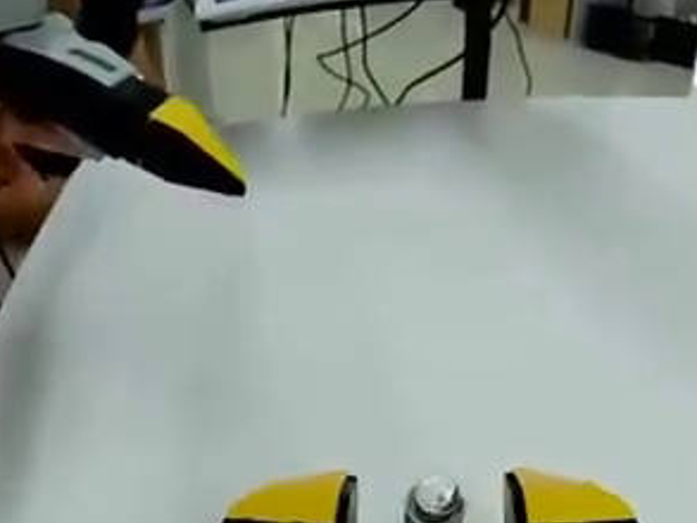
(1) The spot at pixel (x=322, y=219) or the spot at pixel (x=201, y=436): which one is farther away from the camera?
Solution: the spot at pixel (x=322, y=219)
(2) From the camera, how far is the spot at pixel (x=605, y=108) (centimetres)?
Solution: approx. 52.7cm
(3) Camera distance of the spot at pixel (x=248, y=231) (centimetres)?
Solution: approx. 33.3cm
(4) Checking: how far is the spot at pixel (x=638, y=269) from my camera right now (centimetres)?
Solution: approx. 27.4cm
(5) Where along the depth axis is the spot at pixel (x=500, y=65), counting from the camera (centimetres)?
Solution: approx. 339.6cm
